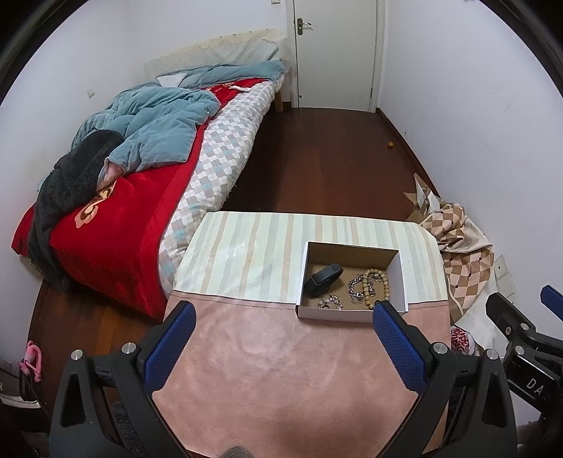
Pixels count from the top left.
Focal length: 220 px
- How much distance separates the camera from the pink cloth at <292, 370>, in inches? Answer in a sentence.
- In camera coordinates, the pink cloth at <292, 370> has a depth of 12.4 in.
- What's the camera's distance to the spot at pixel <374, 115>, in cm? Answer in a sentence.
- The estimated depth of the spot at pixel <374, 115> from the camera is 194.0 cm.
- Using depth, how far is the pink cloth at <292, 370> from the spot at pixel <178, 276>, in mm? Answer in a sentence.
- The estimated distance from the spot at pixel <178, 276> to the pink cloth at <292, 370> is 303 mm.
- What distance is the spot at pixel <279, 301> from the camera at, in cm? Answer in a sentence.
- The spot at pixel <279, 301> lies at roughly 39.0 cm from the camera.
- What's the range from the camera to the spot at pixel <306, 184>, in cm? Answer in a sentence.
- The spot at pixel <306, 184> lies at roughly 125.6 cm from the camera.
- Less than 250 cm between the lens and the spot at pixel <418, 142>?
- Yes.
